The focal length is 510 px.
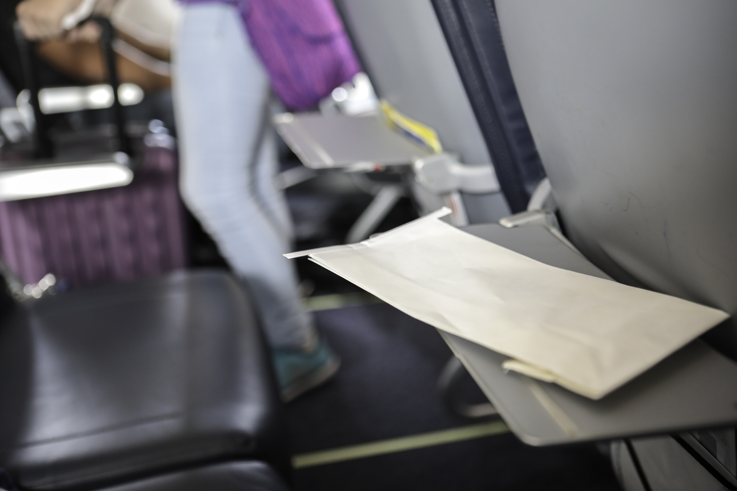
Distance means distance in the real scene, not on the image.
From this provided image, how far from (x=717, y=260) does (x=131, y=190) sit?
1.39m

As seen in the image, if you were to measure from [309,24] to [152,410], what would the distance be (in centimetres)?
82

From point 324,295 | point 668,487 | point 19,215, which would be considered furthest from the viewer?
point 324,295

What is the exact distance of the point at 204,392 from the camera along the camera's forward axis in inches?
27.5

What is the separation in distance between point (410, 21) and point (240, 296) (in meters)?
0.57

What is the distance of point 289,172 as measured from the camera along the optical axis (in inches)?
106

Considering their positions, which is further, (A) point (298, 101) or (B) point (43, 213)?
(B) point (43, 213)

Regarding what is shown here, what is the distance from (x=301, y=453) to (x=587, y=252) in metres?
0.92

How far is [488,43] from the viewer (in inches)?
21.5

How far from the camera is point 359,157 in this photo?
686mm

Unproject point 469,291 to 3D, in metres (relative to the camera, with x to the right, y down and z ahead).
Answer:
(0.07, 0.03, 0.36)

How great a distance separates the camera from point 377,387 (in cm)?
135

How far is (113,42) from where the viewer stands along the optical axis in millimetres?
1247

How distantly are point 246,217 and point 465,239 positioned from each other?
2.64ft

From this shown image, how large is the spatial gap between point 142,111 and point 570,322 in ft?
6.99

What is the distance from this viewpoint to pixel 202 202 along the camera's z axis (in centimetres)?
112

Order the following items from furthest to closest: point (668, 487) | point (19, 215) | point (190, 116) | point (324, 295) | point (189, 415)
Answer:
1. point (324, 295)
2. point (19, 215)
3. point (190, 116)
4. point (189, 415)
5. point (668, 487)

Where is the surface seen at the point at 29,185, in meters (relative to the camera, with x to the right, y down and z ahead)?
(-0.69, -0.12, 1.04)

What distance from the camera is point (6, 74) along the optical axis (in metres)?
1.50

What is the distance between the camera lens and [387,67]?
86 centimetres

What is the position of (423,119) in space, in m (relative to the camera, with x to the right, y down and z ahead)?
(0.09, -0.20, 0.79)

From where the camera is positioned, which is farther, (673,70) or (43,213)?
(43,213)

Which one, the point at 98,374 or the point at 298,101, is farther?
the point at 298,101
